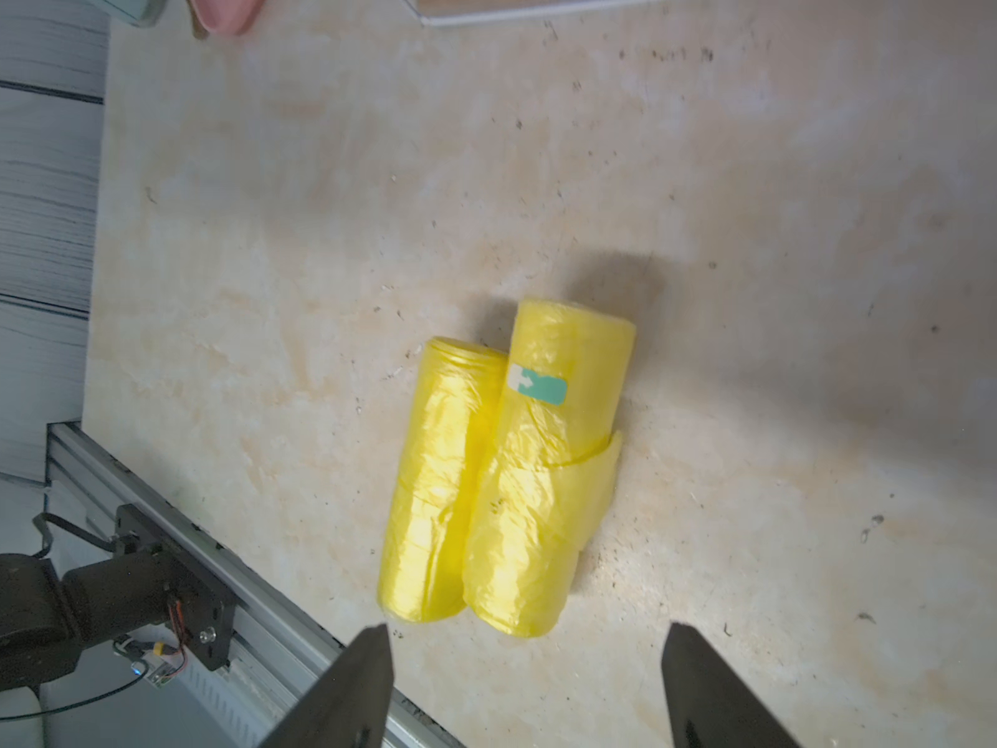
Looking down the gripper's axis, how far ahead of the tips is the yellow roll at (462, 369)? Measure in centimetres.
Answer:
Around 11.4 centimetres forward.
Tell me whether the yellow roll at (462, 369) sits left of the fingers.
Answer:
Yes.
